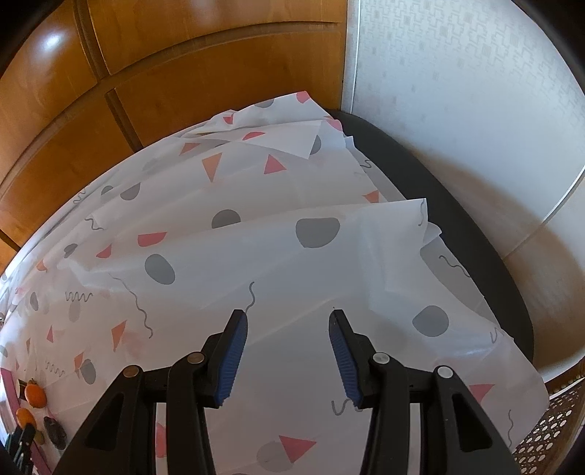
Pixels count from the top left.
Farther one, the spot at pixel <339, 259> or the spot at pixel <415, 381>? Answer in a sentence.

My answer is the spot at pixel <339, 259>.

Tell which is farther away: the spot at pixel <188, 203> or the spot at pixel <312, 346>. Answer in a sentence.

That's the spot at pixel <188, 203>.

Pick the farther one: the spot at pixel <248, 438> or the spot at pixel <354, 67>. Answer in a sentence.

I'd go with the spot at pixel <354, 67>.

Checking: how far is the spot at pixel <322, 240> from my camera right now? Tell me briefly.

Roughly 15.5 centimetres from the viewpoint.

What's the straight distance from the spot at pixel <339, 259> over to the spot at pixel <322, 240>? Tell me briefly.

Best guess: 2.0 centimetres.

